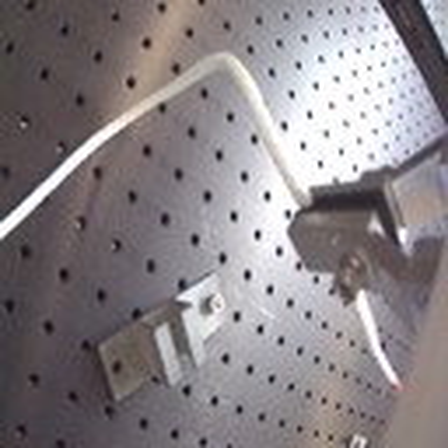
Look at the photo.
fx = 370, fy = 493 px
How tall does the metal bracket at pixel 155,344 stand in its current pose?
Around 29 mm.
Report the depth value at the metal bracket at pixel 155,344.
Around 205 mm.
